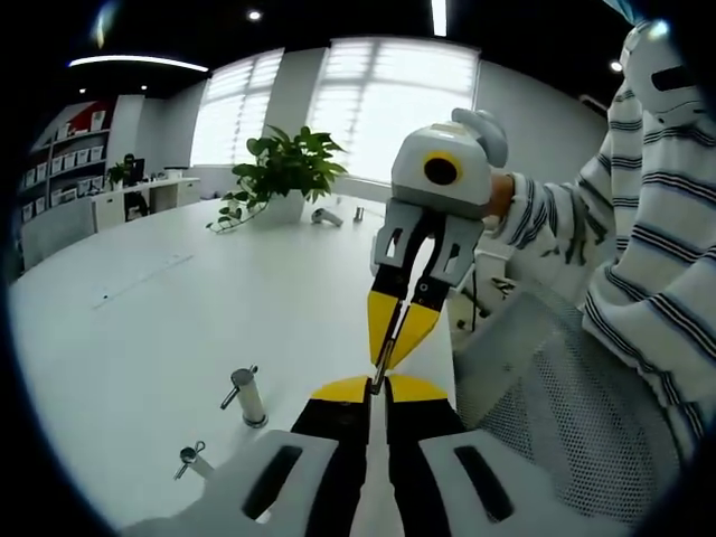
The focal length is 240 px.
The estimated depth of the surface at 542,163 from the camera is 5.8 feet.
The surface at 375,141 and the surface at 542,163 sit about 5.8 feet from each other.
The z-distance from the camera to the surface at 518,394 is 0.7 feet.
